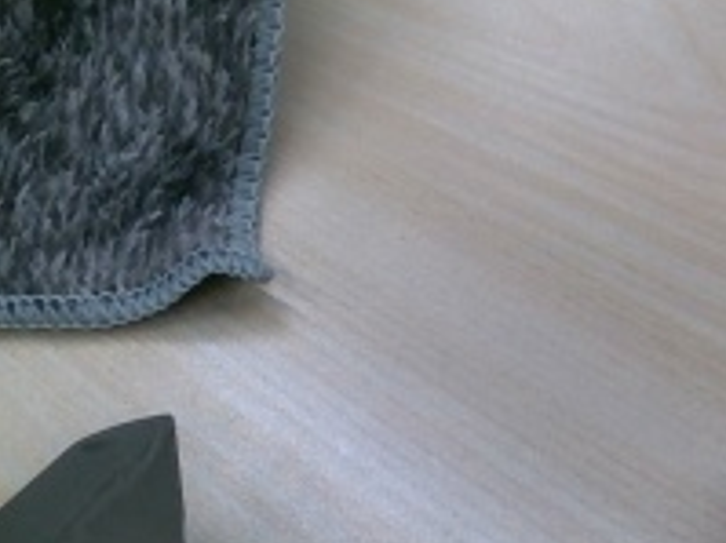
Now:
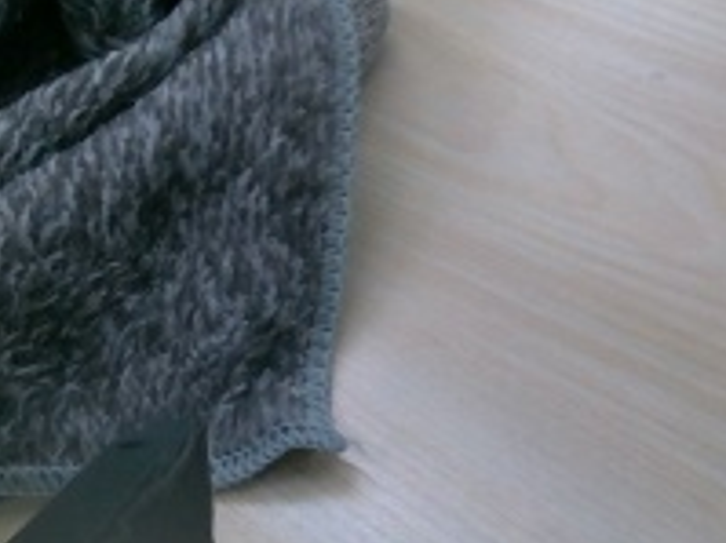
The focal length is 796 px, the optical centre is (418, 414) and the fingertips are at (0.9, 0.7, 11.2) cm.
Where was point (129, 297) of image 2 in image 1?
[26, 104]
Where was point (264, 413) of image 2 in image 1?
[182, 240]
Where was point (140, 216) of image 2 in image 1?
[36, 7]
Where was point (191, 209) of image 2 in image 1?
[98, 5]
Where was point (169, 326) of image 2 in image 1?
[73, 139]
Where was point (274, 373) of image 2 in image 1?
[195, 202]
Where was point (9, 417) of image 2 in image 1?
out of view
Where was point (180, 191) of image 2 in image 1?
out of view
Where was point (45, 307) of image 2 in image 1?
out of view
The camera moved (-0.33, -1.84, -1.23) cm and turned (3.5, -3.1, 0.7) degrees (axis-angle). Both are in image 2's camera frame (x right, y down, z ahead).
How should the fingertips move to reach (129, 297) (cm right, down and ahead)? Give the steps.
In image 1: (26, 104)
Lens distortion: small
Corrected for the turn = (26, 104) rotated by (-3.5, 3.1, -0.7) degrees = (82, 170)
Parallax in y = 170 − 297 = -127 px
Pixels from centre = 170 − 414 = -244 px
Depth = (focal length × move down − pixels from centre × move ahead) / parallax = (796 × (-1.84) − (-244) × (-1.23)) / (-127) = (-1464.64 − 300.12) / (-127) = -1764.76 / (-127) = 13.9 cm
Right of the camera = (x − centre x) × depth / focal length = (129 − 418) × 13.9 / 796 = -5.0 cm
Down from the camera = (y − centre y) × depth / focal length = (297 − 414) × 13.9 / 796 = -2.0 cm
Offset = (right, down, depth) − fingertips = (-5.0, -2.0, 13.9) − (0.9, 0.7, 11.2) = (-5.9, -2.7, 2.7) cm
Would the fingertips close on that exact spot? no
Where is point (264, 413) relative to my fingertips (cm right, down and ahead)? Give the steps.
In image 1: (182, 240)
Lens distortion: small
Corrected for the turn = (182, 240) rotated by (-3.5, 3.1, -0.7) degrees = (229, 295)
Parallax in y = 295 − 413 = -118 px
Pixels from centre = 295 − 414 = -119 px
Depth = (focal length × move down − pixels from centre × move ahead) / parallax = (796 × (-1.84) − (-119) × (-1.23)) / (-118) = (-1464.64 − 146.37) / (-118) = -1611.01 / (-118) = 13.7 cm
Right of the camera = (x − centre x) × depth / focal length = (264 − 418) × 13.7 / 796 = -2.7 cm
Down from the camera = (y − centre y) × depth / focal length = (413 − 414) × 13.7 / 796 = 0.0 cm
Offset = (right, down, depth) − fingertips = (-2.7, 0.0, 13.7) − (0.9, 0.7, 11.2) = (-3.6, -0.7, 2.5) cm
Would the fingertips close on that exact spot? no
